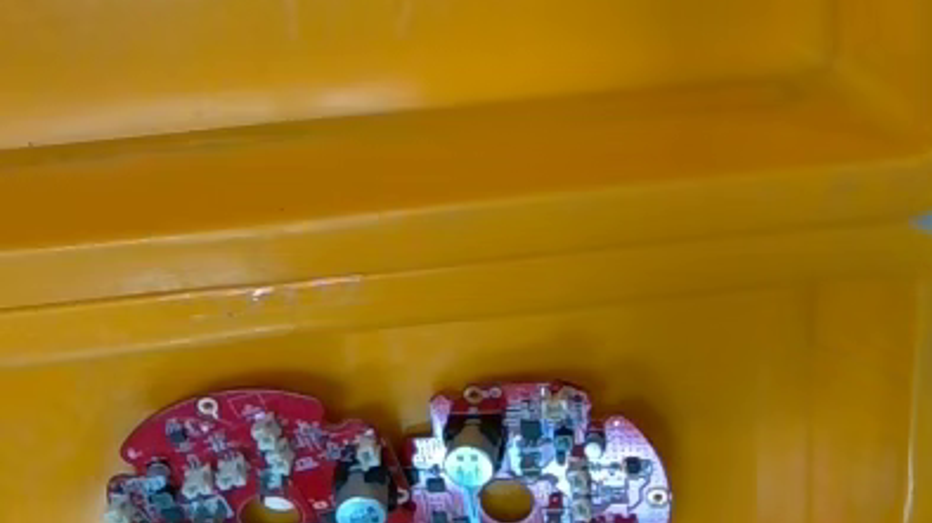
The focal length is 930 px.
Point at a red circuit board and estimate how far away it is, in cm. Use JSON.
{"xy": [266, 479], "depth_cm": 29.2}
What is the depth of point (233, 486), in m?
0.291
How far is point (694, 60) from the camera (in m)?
0.270
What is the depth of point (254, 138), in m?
0.262
